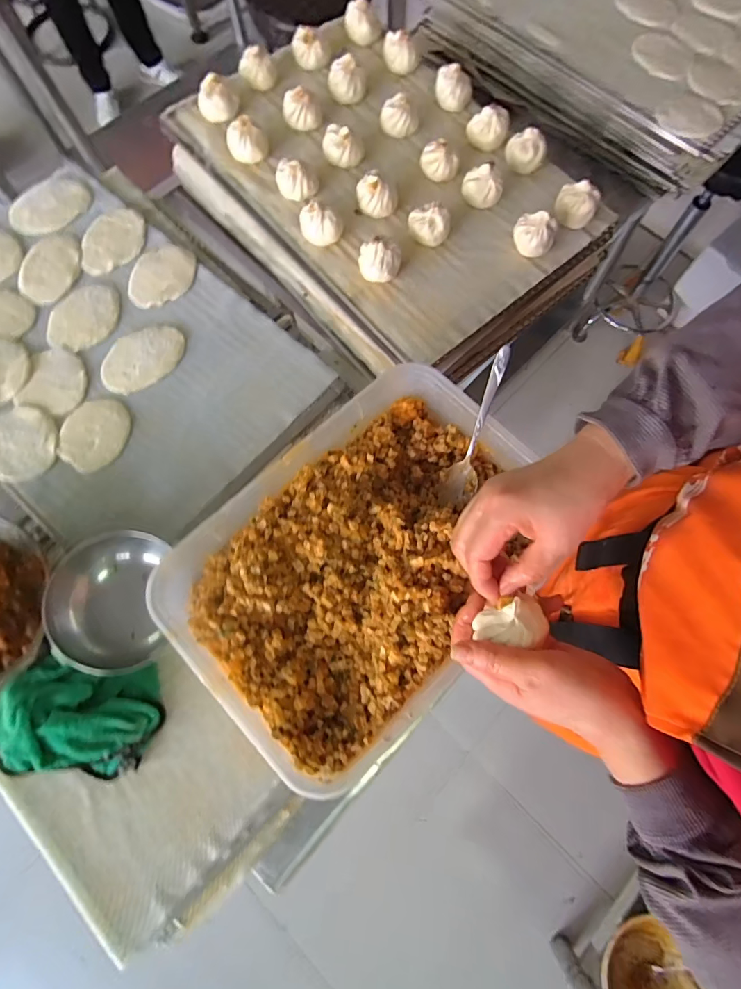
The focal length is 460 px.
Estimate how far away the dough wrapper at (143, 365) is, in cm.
64.6
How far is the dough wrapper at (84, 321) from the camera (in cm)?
66.6
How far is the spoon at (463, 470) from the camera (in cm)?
50.0
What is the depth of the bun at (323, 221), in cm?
64.2
